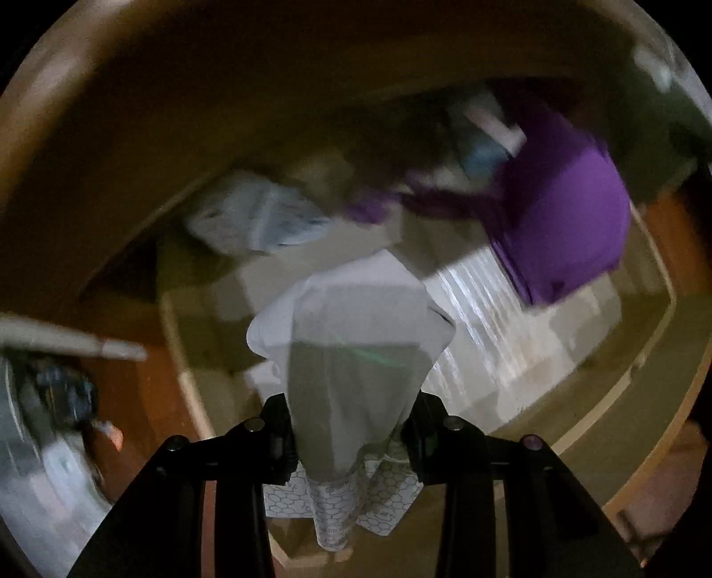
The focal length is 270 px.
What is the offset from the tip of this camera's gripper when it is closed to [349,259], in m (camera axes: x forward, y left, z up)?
(0.098, 0.005, 0.072)

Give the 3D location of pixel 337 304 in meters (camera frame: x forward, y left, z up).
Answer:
(0.090, 0.006, 0.000)

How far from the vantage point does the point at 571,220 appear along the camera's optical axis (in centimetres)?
13.8

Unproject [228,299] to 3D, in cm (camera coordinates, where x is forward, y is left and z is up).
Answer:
(22.8, 11.4, 0.4)

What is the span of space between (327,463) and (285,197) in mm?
198

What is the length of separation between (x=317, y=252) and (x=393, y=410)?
6.81 inches

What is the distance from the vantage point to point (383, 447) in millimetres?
90

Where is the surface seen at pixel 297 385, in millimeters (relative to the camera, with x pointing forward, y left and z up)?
(85, 19, -27)

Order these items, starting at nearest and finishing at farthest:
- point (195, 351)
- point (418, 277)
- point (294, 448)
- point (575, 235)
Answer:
point (294, 448) < point (575, 235) < point (195, 351) < point (418, 277)

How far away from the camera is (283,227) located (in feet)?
0.701

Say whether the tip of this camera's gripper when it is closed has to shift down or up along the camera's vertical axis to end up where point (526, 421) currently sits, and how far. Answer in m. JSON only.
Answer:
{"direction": "down", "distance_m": 0.062}

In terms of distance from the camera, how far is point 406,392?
8.7 cm

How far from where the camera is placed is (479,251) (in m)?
0.220

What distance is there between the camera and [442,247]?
225 millimetres

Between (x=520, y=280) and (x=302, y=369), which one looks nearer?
(x=302, y=369)

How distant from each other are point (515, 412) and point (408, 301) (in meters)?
0.179

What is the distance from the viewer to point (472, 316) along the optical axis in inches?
8.30

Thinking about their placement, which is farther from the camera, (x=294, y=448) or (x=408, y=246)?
(x=408, y=246)

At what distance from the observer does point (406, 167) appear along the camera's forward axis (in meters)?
0.238

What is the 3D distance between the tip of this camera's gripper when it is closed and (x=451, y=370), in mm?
108

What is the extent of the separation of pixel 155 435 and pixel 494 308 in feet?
2.334

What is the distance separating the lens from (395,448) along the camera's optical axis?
9.3 centimetres

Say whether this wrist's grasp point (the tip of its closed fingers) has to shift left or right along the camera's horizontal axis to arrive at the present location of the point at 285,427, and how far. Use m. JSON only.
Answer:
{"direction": "left", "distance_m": 0.022}

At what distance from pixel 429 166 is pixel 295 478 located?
0.874 feet

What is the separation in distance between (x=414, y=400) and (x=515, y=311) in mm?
168

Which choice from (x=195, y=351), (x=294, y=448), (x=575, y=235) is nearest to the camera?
(x=294, y=448)

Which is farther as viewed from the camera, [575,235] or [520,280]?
[520,280]
